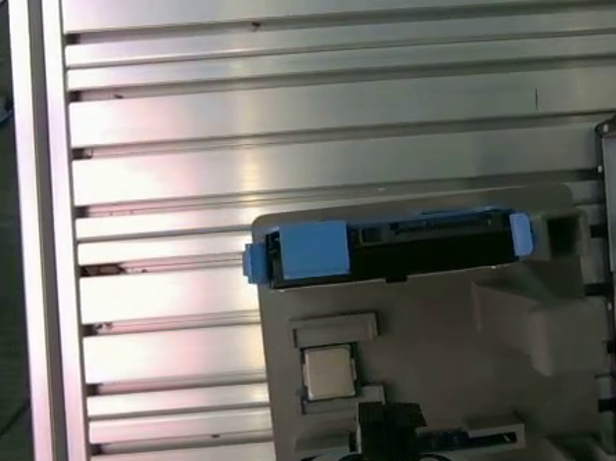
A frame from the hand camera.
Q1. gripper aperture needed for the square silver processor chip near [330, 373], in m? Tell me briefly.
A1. Edge to edge, the square silver processor chip near [330, 373] spans 0.032 m.

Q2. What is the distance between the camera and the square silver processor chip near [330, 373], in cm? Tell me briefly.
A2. In camera coordinates, the square silver processor chip near [330, 373] has a depth of 35.3 cm.

